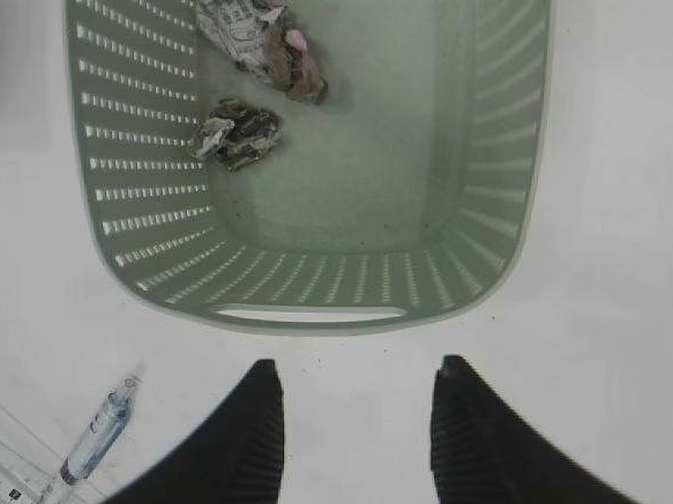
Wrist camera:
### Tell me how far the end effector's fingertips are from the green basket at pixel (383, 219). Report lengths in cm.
Something like 16.2 centimeters.

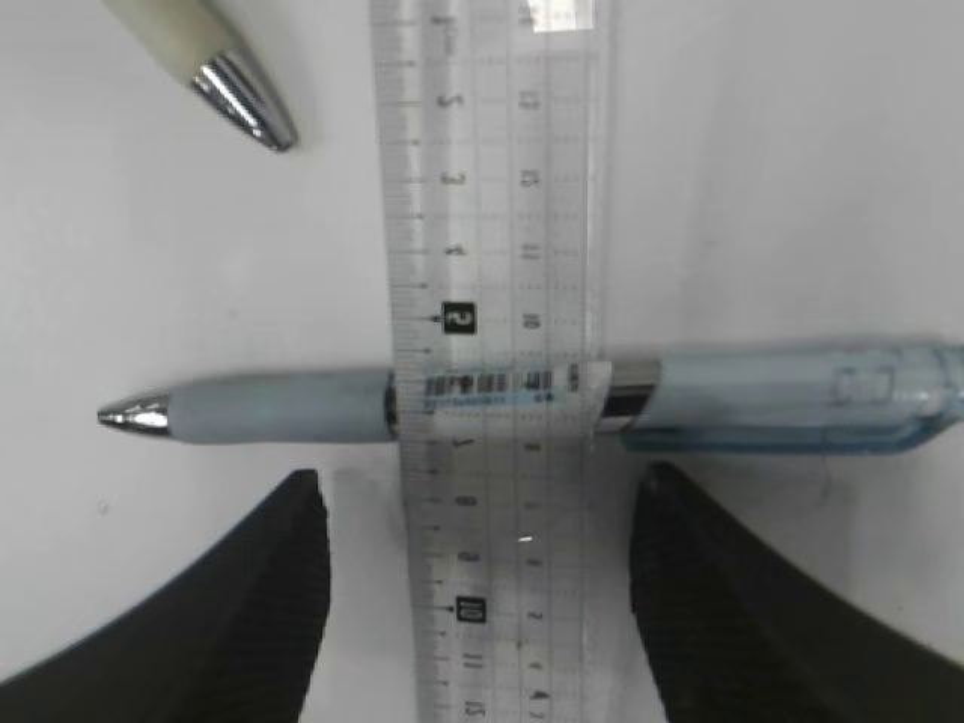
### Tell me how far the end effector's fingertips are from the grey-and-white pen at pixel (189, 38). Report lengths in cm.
Something like 8.4 centimeters.

